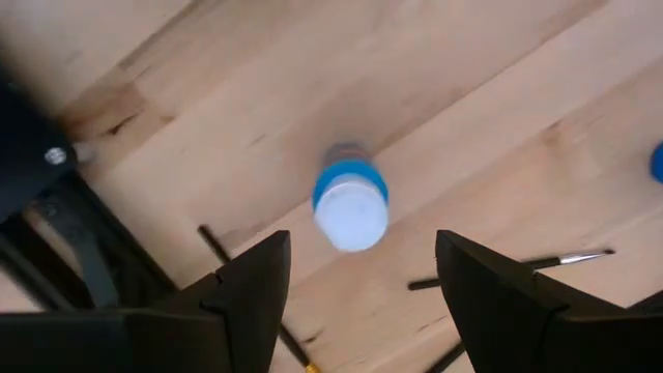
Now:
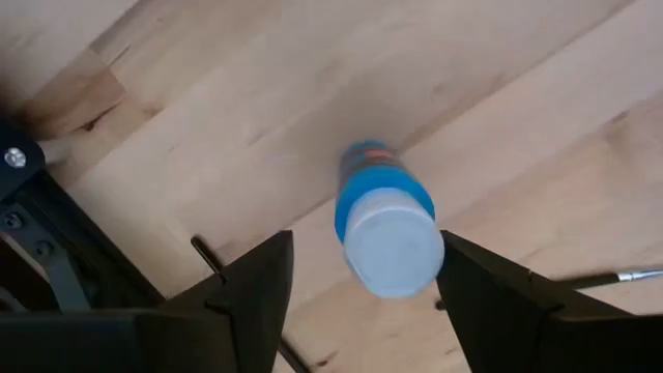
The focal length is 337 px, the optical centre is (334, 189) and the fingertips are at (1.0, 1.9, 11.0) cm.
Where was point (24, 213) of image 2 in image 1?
[58, 203]
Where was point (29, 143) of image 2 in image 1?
[66, 144]
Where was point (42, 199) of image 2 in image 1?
[72, 193]
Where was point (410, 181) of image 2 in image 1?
[374, 174]
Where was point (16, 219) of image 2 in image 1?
[51, 208]
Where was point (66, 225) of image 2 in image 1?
[92, 214]
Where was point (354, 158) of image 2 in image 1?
[333, 155]
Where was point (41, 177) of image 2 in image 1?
[71, 175]
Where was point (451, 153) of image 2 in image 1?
[418, 155]
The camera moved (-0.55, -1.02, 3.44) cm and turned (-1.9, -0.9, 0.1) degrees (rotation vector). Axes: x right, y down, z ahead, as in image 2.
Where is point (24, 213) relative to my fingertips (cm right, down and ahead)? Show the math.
Match in image 1: (58, 203)
Lens distortion: small
With the camera's turn undone = (58, 203) rotated by (1.9, 0.9, -0.1) degrees = (67, 192)
Parallax in x = 67 - 24 = 43 px
Pixels from centre = 67 - 334 = -267 px
Depth = (focal length * move right - pixels from centre * move ahead) / parallax = (337 * (-0.55) - (-267) * 3.44) / 43 = (-185.35 - (-918.48)) / 43 = 733.13 / 43 = 17.0 cm
Right of the camera ~ -15.9 cm
Down from the camera ~ 1.3 cm
Offset = (right, down, depth) - fingertips = (-15.9, 1.3, 17.0) - (1.0, 1.9, 11.0) = (-16.9, -0.6, 6.0) cm
Would the fingertips close on that exact spot? no
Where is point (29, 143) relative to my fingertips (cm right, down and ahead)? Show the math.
Match in image 1: (66, 144)
Lens distortion: small
With the camera's turn undone = (66, 144) rotated by (1.9, 0.9, -0.1) degrees = (73, 134)
Parallax in x = 73 - 29 = 44 px
Pixels from centre = 73 - 334 = -261 px
Depth = (focal length * move right - pixels from centre * move ahead) / parallax = (337 * (-0.55) - (-261) * 3.44) / 44 = (-185.35 - (-897.84)) / 44 = 712.49 / 44 = 16.2 cm
Right of the camera ~ -14.9 cm
Down from the camera ~ -2.2 cm
Offset = (right, down, depth) - fingertips = (-14.9, -2.2, 16.2) - (1.0, 1.9, 11.0) = (-15.9, -4.1, 5.2) cm
Would the fingertips close on that exact spot? no
